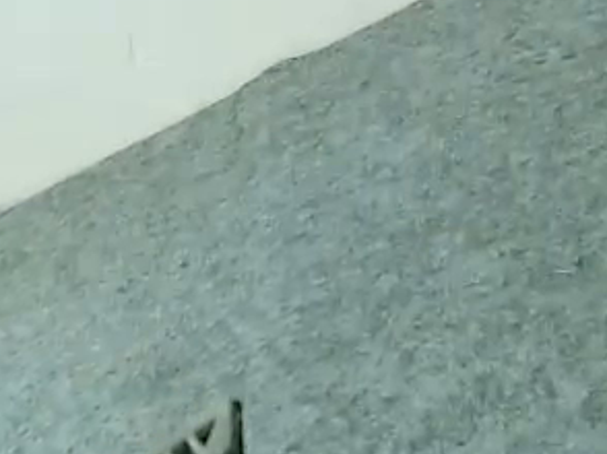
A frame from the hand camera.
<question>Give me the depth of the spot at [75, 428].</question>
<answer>Roughly 40.8 centimeters.</answer>
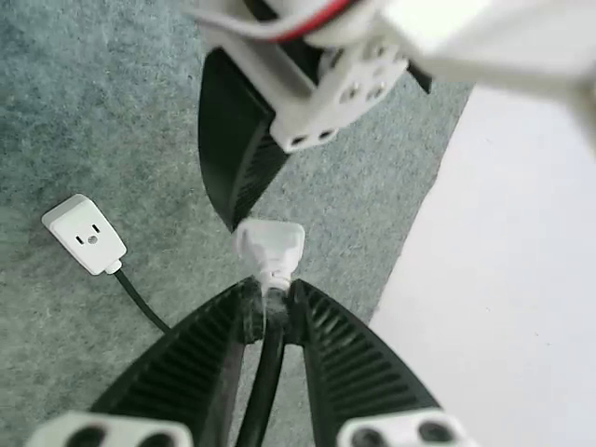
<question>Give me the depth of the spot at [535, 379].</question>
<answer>Roughly 41.1 centimeters.</answer>
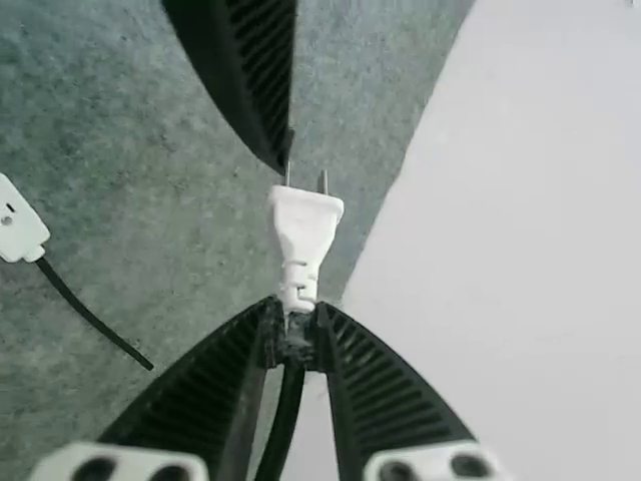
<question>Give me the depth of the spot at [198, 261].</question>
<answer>Roughly 38.1 centimeters.</answer>
